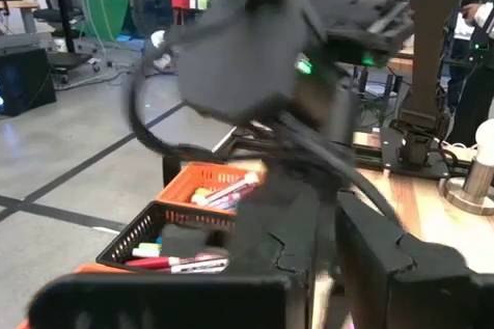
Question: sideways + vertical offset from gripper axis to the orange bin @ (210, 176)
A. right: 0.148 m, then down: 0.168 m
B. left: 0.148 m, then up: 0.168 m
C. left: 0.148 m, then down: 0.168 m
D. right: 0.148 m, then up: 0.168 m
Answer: C. left: 0.148 m, then down: 0.168 m

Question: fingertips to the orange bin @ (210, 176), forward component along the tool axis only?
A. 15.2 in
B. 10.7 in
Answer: A. 15.2 in

